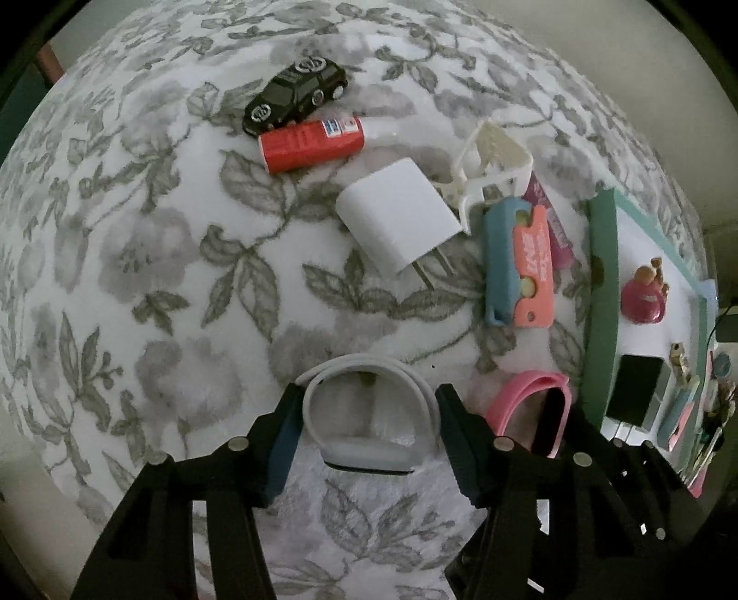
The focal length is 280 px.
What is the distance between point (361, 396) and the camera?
0.128m

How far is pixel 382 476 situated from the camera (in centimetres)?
12.6

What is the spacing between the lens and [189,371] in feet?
0.386

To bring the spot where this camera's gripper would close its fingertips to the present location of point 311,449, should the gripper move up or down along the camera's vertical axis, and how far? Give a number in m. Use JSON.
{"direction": "down", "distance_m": 0.028}

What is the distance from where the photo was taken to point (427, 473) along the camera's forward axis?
12.9cm

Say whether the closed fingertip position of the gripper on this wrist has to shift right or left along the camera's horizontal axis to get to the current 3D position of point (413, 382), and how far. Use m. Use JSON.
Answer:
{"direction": "right", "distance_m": 0.020}

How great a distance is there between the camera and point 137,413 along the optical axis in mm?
110

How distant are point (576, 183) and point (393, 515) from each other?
26.2 centimetres

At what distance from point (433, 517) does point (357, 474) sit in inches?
2.13

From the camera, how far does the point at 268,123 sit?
120mm

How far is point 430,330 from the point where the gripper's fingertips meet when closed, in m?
0.042

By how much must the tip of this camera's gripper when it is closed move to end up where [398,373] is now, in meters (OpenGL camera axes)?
(0.013, 0.010, 0.009)

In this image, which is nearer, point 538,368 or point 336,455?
point 336,455

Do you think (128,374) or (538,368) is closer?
(128,374)

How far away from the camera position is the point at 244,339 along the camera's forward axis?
4.84 inches

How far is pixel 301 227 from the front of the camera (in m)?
0.131

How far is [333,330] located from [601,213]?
0.203m

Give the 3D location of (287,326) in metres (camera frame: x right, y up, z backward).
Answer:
(-0.037, -0.004, -0.126)

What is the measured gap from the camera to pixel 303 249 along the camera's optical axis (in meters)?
0.130

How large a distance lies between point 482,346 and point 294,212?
0.117 meters

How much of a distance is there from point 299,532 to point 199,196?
0.617ft

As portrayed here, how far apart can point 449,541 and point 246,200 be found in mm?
224

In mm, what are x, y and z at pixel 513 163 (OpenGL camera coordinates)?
(60, 64, -94)

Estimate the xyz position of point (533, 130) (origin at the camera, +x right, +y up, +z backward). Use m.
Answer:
(0.127, 0.143, -0.155)

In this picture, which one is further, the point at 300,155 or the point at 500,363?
the point at 500,363
